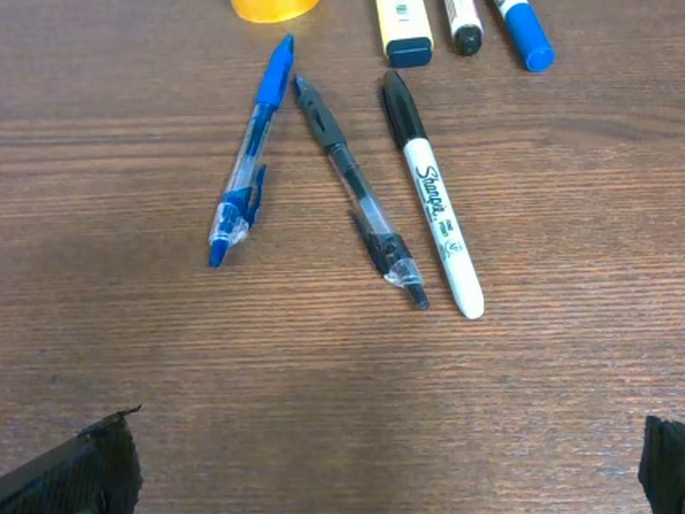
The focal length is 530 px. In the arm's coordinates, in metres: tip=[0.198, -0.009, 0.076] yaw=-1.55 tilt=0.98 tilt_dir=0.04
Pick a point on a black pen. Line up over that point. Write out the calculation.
Black pen: pixel (357, 187)
Going straight down, the gripper lands at: (404, 502)
Offset right in the image ≈ -0.020 m
Offset up in the image ≈ 0.125 m
Image right, in the arm's axes = (cos(yaw), sin(yaw)) = (cos(-1.55), sin(-1.55)) = (0.021, -1.000)
Image up, in the arm's axes = (-sin(yaw), cos(yaw)) = (1.000, 0.021)
Move = offset right × image right + offset up × image up = -0.020 × (0.021, -1.000) + 0.125 × (1.000, 0.021) = (0.125, 0.023) m
Target = tip + move = (0.198, -0.009) + (0.125, 0.023) = (0.323, 0.014) m
Distance to move = √(0.125² + 0.023²) = 0.127 m
Lined up before moving (within 0.02 m)? 0.127 ≥ 0.02, so no
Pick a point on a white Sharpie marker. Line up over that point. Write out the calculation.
White Sharpie marker: pixel (432, 192)
Going straight down, the gripper lands at: (404, 502)
Offset right in the image ≈ 0.012 m
Offset up in the image ≈ 0.118 m
Image right, in the arm's axes = (cos(yaw), sin(yaw)) = (cos(-1.55), sin(-1.55)) = (0.021, -1.000)
Image up, in the arm's axes = (-sin(yaw), cos(yaw)) = (1.000, 0.021)
Move = offset right × image right + offset up × image up = 0.012 × (0.021, -1.000) + 0.118 × (1.000, 0.021) = (0.118, -0.010) m
Target = tip + move = (0.198, -0.009) + (0.118, -0.010) = (0.316, -0.019) m
Distance to move = √(0.118² + (-0.010)²) = 0.118 m
Lined up before moving (within 0.02 m)? 0.118 ≥ 0.02, so no
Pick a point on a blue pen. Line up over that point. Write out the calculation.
Blue pen: pixel (252, 144)
Going straight down, the gripper lands at: (404, 502)
Offset right in the image ≈ -0.071 m
Offset up in the image ≈ 0.152 m
Image right, in the arm's axes = (cos(yaw), sin(yaw)) = (cos(-1.55), sin(-1.55)) = (0.021, -1.000)
Image up, in the arm's axes = (-sin(yaw), cos(yaw)) = (1.000, 0.021)
Move = offset right × image right + offset up × image up = -0.071 × (0.021, -1.000) + 0.152 × (1.000, 0.021) = (0.151, 0.074) m
Target = tip + move = (0.198, -0.009) + (0.151, 0.074) = (0.349, 0.065) m
Distance to move = √(0.151² + 0.074²) = 0.168 m
Lined up before moving (within 0.02 m)? 0.168 ≥ 0.02, so no
